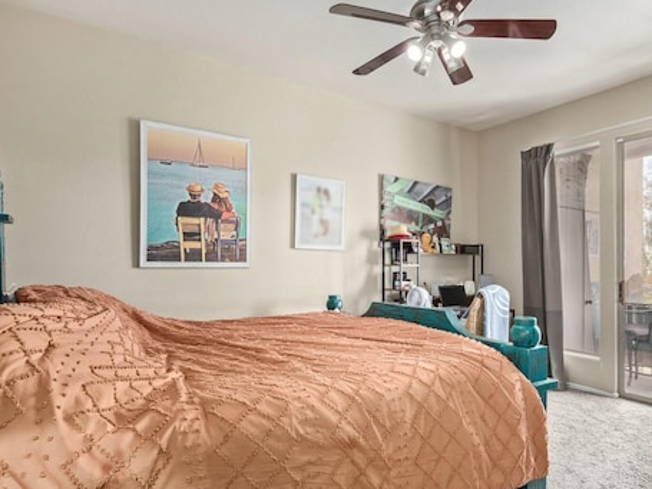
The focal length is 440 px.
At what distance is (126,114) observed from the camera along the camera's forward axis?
3.28 m

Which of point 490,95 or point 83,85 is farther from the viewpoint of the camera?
point 490,95

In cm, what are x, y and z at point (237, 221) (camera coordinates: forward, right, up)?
(360, -69, 17)

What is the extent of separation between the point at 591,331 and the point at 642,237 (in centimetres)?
98

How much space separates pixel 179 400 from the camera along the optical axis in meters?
1.14

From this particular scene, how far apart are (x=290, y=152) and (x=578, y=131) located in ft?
8.85

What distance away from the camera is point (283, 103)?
3882 millimetres

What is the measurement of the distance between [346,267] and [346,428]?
2.91m

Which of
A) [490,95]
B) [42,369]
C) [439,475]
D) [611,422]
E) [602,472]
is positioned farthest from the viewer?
[490,95]

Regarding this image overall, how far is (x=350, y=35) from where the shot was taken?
10.1 ft

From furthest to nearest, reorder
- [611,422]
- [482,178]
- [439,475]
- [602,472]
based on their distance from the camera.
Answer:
[482,178] → [611,422] → [602,472] → [439,475]

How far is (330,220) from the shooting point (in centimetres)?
405

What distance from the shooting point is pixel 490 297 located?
3326 mm

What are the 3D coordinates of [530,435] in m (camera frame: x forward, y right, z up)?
(1.70, 0.85, -0.79)

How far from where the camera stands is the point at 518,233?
4.50 metres

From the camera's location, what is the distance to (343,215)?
13.5 ft

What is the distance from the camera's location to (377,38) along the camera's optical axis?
3.10 m

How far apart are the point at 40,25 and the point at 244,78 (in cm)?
130

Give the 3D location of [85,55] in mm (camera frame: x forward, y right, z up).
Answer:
(3170, -1562, 1238)

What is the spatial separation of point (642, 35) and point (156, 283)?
3791 mm

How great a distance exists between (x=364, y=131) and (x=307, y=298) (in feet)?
5.63

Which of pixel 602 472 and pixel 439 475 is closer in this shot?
pixel 439 475

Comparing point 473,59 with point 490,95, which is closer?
point 473,59
